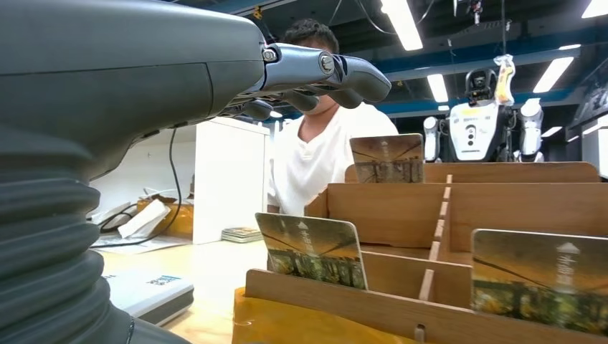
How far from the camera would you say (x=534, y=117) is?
5.073 feet

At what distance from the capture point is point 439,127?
1.93 m

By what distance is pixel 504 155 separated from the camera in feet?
5.46

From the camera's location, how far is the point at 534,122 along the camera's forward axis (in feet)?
5.08

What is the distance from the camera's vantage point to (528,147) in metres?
1.55
